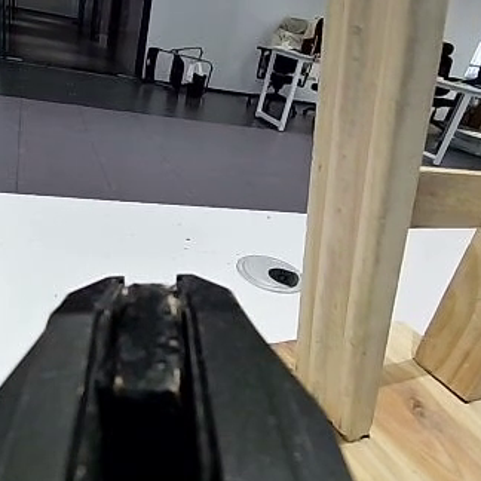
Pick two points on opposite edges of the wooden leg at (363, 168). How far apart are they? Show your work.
Physical size ~ 3.6 cm
Endpoints: (313, 164), (417, 173)
Size in the image = sqrt((417 - 313)**2 + (173 - 164)**2) = 104 px
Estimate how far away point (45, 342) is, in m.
0.068
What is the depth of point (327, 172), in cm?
17.2
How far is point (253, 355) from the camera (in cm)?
6.7
